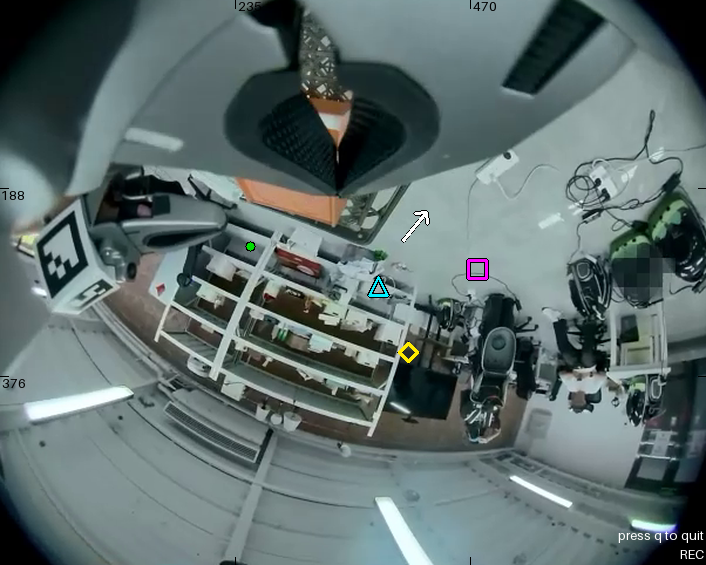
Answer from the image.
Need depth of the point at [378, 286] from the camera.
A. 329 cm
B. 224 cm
B. 224 cm
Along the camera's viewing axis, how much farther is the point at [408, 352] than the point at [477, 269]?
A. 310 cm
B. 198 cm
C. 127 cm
C. 127 cm
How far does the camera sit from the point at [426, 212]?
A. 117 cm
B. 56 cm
A. 117 cm
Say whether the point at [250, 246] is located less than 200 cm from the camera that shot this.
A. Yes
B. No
B. No
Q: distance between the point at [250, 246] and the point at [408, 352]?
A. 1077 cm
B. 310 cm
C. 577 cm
B. 310 cm
